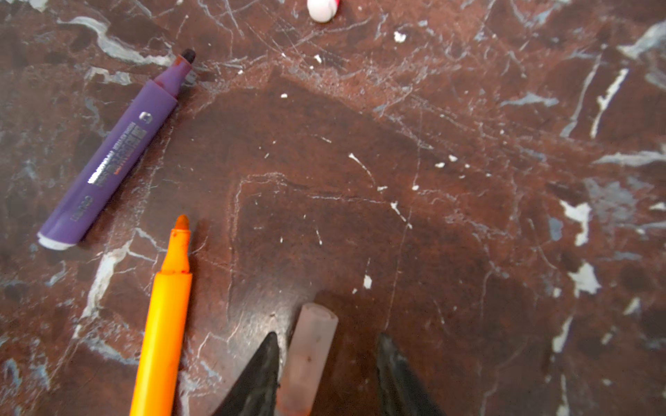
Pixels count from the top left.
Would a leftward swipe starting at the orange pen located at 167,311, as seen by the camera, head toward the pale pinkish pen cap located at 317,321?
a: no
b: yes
a
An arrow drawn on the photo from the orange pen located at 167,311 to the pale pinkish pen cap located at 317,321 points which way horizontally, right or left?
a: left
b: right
b
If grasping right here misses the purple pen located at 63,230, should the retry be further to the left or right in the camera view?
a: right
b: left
b
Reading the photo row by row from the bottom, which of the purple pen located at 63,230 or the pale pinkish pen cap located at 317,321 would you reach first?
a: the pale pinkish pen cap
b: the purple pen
a
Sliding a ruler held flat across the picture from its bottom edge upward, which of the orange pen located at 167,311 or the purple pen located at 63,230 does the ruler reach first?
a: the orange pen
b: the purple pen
a
